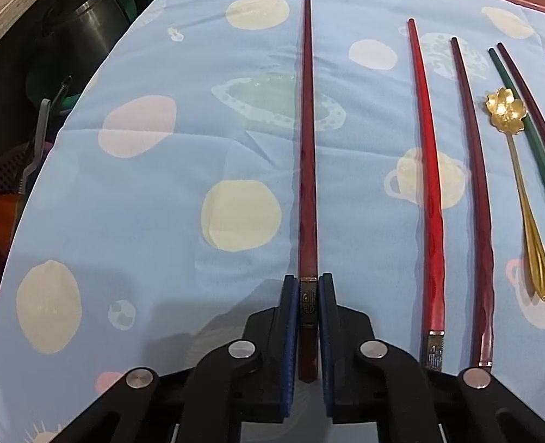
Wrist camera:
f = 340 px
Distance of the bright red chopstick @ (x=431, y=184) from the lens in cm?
Relative to the camera, the bright red chopstick @ (x=431, y=184) sits at a depth of 13.9cm.
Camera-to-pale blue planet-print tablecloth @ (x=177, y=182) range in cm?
Relative to the camera, the pale blue planet-print tablecloth @ (x=177, y=182) sits at a depth of 15.3cm.
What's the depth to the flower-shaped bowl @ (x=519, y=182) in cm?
Looking through the camera, the flower-shaped bowl @ (x=519, y=182) is about 13.6cm away.
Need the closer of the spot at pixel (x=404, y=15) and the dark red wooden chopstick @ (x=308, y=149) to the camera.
In the comparison between the spot at pixel (x=404, y=15) and the dark red wooden chopstick @ (x=308, y=149), the closer to the camera is the dark red wooden chopstick @ (x=308, y=149).
